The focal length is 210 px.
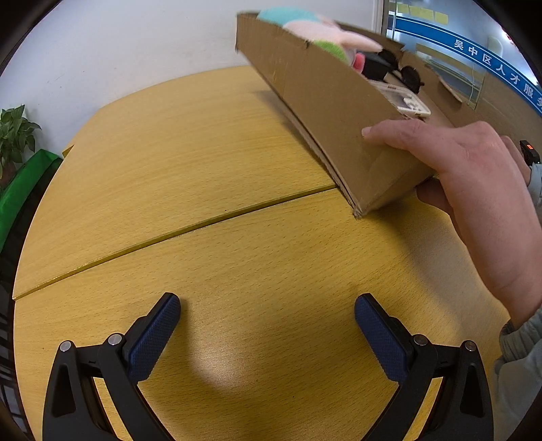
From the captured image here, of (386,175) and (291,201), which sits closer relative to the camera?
(386,175)

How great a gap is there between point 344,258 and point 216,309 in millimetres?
89

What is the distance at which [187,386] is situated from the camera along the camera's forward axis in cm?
8.7

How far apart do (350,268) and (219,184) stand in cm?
12.8

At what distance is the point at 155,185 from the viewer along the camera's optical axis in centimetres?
17.9

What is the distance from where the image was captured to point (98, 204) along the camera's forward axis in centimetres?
16.7

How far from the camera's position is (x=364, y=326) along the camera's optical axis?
0.308 ft

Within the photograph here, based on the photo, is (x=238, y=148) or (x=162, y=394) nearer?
(x=162, y=394)

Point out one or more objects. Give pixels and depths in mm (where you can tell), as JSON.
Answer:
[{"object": "pig plush", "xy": [318, 34]}, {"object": "long cardboard box", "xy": [325, 102]}, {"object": "yellow table", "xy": [203, 170], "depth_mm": 190}]

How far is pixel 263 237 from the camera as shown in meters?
0.146

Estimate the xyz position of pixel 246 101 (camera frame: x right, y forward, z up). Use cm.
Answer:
(-3.7, 31.2, 23.0)

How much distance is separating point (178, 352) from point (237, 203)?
11.6cm

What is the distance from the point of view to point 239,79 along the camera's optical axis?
43.9 cm

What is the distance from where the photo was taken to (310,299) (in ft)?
0.392

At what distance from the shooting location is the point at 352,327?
0.355 ft

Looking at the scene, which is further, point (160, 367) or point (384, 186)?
point (384, 186)

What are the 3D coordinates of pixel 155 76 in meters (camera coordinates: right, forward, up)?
(-0.423, 0.532, 0.592)

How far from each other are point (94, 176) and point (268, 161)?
0.767 ft
